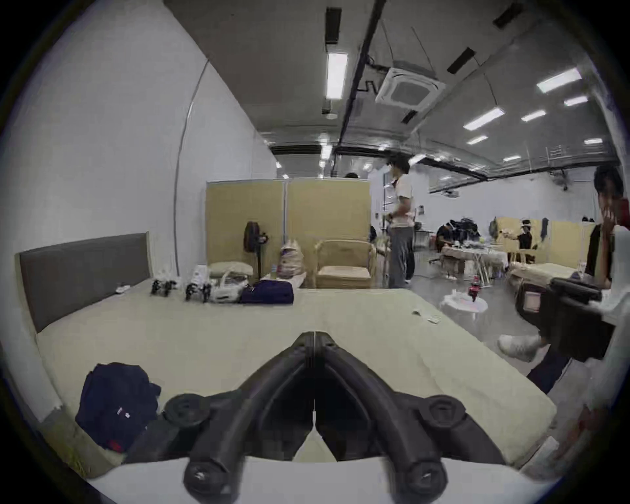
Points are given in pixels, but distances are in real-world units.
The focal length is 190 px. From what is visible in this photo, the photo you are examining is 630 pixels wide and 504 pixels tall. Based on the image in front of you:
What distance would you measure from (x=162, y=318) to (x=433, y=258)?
5.648 meters

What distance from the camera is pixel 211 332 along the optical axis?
1.979ft

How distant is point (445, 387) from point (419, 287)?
2558mm

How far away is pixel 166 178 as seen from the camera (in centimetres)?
130.3

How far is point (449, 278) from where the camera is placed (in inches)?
116.81

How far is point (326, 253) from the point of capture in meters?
2.096

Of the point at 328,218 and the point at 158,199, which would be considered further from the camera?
the point at 328,218

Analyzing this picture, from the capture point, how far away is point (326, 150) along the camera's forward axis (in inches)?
239.16

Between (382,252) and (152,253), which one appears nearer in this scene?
(152,253)

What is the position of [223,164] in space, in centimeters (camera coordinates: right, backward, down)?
(-137.7, -240.9, -133.9)

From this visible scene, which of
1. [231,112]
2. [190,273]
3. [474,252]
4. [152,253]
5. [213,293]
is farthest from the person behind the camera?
[474,252]

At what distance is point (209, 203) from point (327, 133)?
19.487 ft

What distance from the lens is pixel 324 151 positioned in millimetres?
6092

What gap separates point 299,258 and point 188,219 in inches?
52.57

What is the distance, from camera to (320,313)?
2.696ft

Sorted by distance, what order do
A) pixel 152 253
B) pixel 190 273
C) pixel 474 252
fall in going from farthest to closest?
pixel 474 252
pixel 190 273
pixel 152 253

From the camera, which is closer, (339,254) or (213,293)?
(213,293)

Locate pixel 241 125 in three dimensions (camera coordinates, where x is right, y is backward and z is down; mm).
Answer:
(-1369, -2790, -2376)

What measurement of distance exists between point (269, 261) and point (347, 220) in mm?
1007

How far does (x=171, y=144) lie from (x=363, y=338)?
7.154ft

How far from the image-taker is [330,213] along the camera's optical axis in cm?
207.3

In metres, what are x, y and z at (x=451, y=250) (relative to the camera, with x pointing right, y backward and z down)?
(3.038, -3.424, -0.053)

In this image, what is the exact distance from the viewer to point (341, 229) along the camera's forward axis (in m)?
2.090
